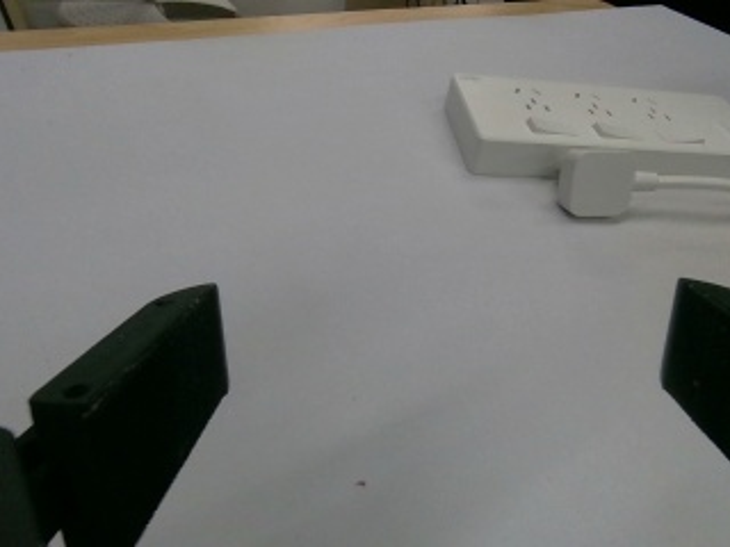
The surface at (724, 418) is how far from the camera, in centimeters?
From where the picture was taken, the surface at (724, 418) is about 7.7 cm away.
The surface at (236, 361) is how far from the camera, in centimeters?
From where the picture was taken, the surface at (236, 361) is about 18.8 cm away.
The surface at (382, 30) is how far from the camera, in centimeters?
From where the picture was taken, the surface at (382, 30) is about 44.9 cm away.
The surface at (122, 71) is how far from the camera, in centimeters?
From where the picture was taken, the surface at (122, 71) is about 34.3 cm away.
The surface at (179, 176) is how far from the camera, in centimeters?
From where the picture was taken, the surface at (179, 176) is about 26.6 cm away.
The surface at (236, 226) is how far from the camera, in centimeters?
From where the picture was taken, the surface at (236, 226) is about 24.2 cm away.
